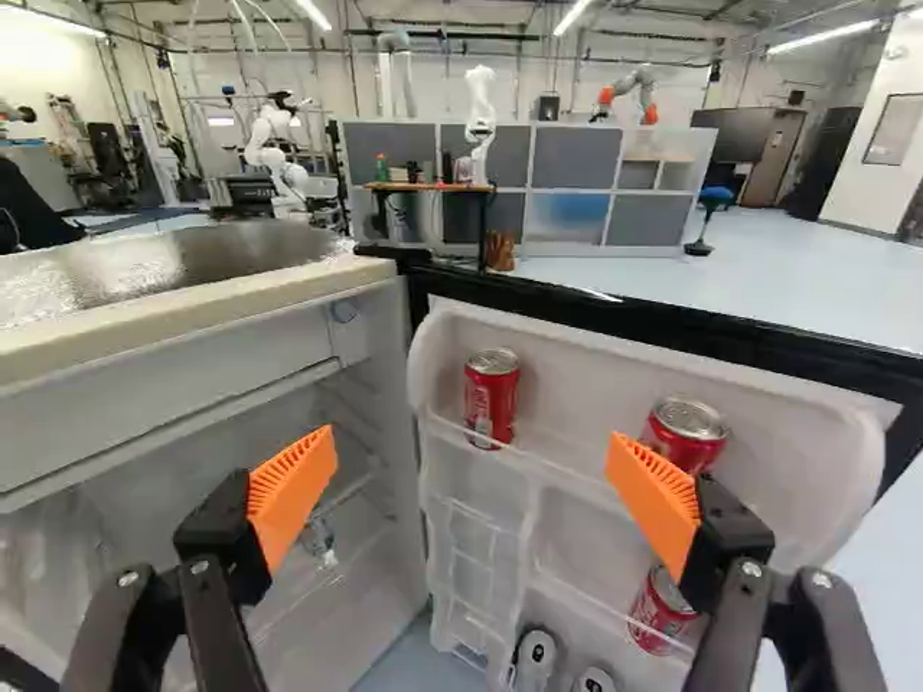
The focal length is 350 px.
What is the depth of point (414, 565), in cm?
68.3
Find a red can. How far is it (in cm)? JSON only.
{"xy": [492, 371], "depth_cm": 33.7}
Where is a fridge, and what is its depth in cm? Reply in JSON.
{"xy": [514, 537], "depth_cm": 42.1}
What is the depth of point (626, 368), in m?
0.316
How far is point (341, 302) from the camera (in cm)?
46.1
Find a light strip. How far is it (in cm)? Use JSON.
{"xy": [563, 28], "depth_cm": 594.2}
